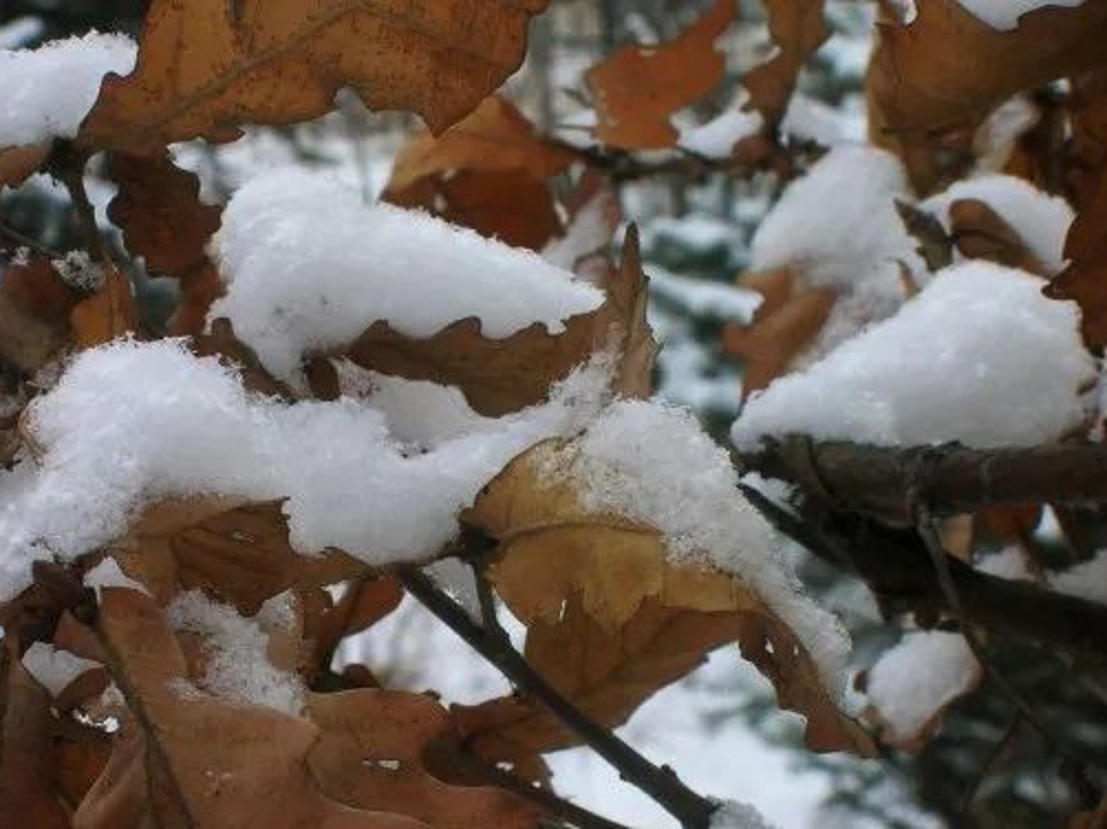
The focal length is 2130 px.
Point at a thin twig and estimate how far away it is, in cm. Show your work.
Position in the image: (565, 711)
Opposite edges: (398, 569), (708, 827)
Apparent span = sqrt((708 - 398)**2 + (827 - 569)**2) = 403 px
Actual span ~ 7.2 cm
Distance from the camera = focal length * actual span / apparent span = 2130 * 7.2 / 403 = 38.1 cm
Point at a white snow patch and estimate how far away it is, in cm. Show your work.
Position in the image: (369, 272)
Opposite edges: (215, 254), (598, 294)
Apparent span = sqrt((598 - 215)**2 + (294 - 254)**2) = 385 px
Actual span ~ 6.9 cm
Distance from the camera = focal length * actual span / apparent span = 2130 * 6.9 / 385 = 38.2 cm
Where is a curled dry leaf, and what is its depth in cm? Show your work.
Position in the image: (618, 614)
Opposite edges: (464, 521), (852, 737)
Apparent span = sqrt((852 - 464)**2 + (737 - 521)**2) = 444 px
Actual span ~ 7.0 cm
Distance from the camera = focal length * actual span / apparent span = 2130 * 7.0 / 444 = 33.6 cm
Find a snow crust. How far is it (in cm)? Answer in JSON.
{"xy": [219, 453], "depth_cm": 32.3}
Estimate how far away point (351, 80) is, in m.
0.349
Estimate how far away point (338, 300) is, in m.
0.370
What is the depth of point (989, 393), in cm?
49.9
